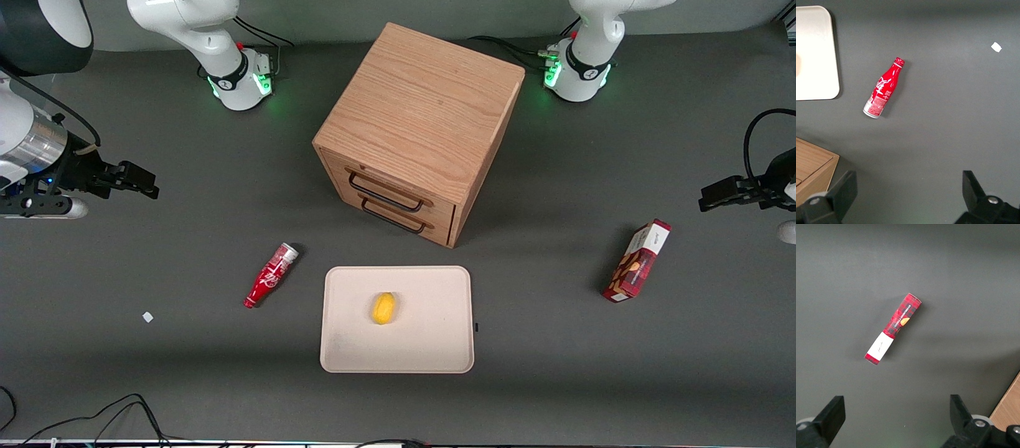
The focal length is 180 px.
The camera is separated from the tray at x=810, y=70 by 57.2 cm.
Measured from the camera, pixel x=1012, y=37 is 50.3 cm away.
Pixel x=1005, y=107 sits 54.0 cm from the camera.
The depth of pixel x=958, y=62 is 53.0 cm.
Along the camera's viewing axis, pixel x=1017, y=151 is 56.2 cm out.
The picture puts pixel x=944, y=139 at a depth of 57.5 cm.
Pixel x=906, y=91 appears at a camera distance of 55.8 cm.
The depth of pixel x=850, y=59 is 55.6 cm.
